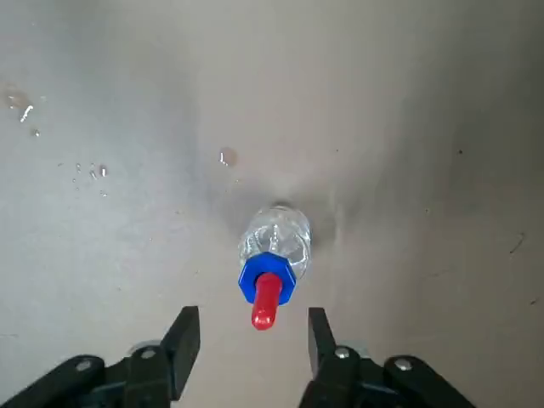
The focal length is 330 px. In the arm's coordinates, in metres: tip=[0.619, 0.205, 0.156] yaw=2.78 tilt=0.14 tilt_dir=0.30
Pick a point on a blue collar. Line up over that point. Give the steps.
Blue collar: at (276, 263)
Spot straight below the gripper: (263, 292)
Gap right in the image ≈ 0.005 m
Gap up in the image ≈ 0.009 m
Image right, in the arm's axes = (cos(yaw), sin(yaw)) = (cos(2.78), sin(2.78)) = (-0.935, 0.354)
Image up, in the arm's axes = (-sin(yaw), cos(yaw)) = (-0.354, -0.935)
Move = gap right · image right + gap up · image up = 0.005 · (-0.935, 0.354) + 0.009 · (-0.354, -0.935) = (-0.008, -0.007) m
Goal = tip + move = (0.619, 0.205) + (-0.008, -0.007) = (0.611, 0.198) m
Distance to move = √((-0.008)² + (-0.007)²) = 0.011 m
Already lined up (within 0.02 m)? 0.011 < 0.02, so yes
